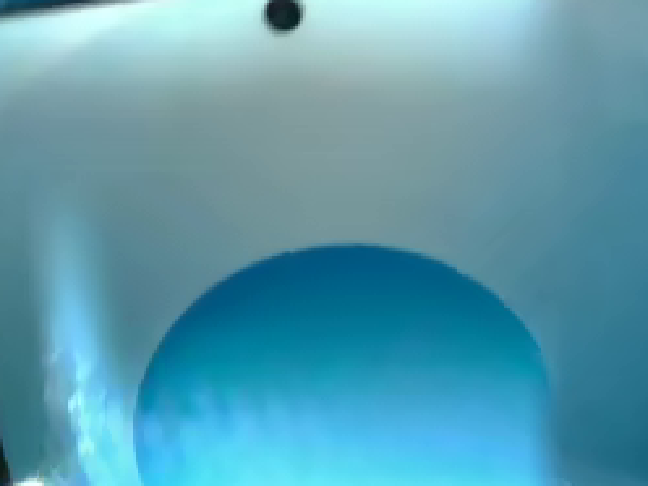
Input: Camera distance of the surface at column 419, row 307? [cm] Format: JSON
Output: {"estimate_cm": 8.9}
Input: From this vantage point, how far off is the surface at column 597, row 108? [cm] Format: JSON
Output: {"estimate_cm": 8.5}
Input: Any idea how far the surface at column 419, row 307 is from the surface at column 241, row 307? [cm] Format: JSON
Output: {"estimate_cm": 1.8}
